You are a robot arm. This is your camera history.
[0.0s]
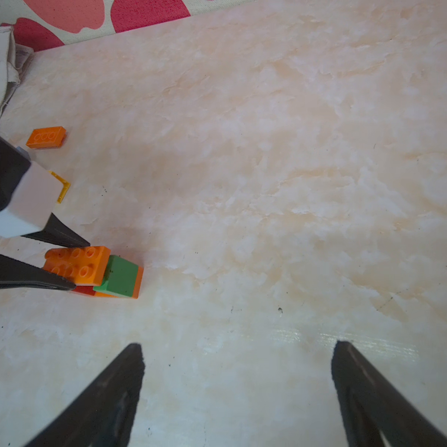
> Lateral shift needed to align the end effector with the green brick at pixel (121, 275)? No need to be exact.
left 12 cm
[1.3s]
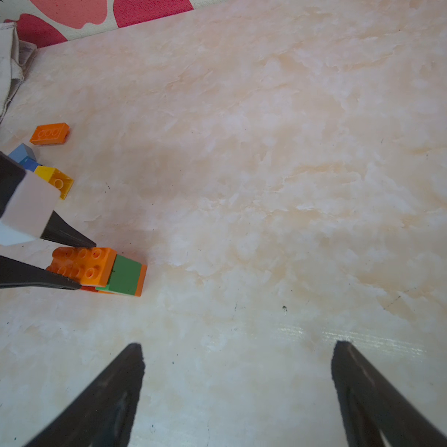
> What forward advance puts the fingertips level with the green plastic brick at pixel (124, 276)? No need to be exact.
13 cm
